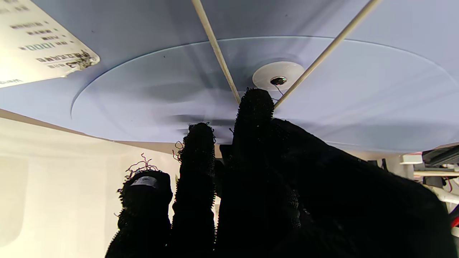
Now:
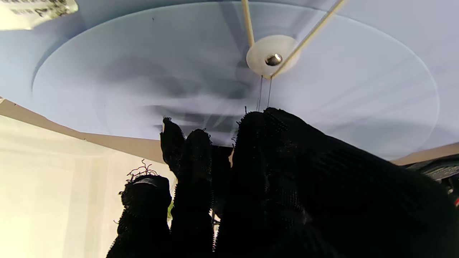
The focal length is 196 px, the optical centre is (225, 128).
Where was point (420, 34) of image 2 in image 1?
[420, 58]
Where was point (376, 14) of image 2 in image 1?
[375, 48]
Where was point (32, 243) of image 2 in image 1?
[79, 234]
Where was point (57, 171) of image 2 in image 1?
[93, 171]
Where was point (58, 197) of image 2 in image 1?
[96, 194]
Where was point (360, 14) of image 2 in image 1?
[360, 48]
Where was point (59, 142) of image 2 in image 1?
[92, 145]
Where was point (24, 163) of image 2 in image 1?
[66, 166]
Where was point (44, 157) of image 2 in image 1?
[81, 159]
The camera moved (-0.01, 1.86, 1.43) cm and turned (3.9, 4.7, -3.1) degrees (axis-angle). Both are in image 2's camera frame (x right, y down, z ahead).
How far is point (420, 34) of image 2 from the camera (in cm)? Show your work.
In image 1: (420, 58)
Lens distortion: too large to triangulate
Depth by eye ≈ 7.8 cm
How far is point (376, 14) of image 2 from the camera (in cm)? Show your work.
In image 1: (375, 48)
Lens distortion: small
Corrected for the turn = (375, 48) rotated by (-3.9, -4.7, 3.1) degrees = (351, 74)
Parallax in y = 74 − 14 = 60 px
Pixels from centre = 74 − 128 = -54 px
Depth = (focal length × move down − pixels from centre × move ahead) ÷ parallax = (196 × 1.86 − (-54) × 1.43) ÷ 60 = (364.56 − (-77.22)) ÷ 60 = 441.78 ÷ 60 = 7.4 cm
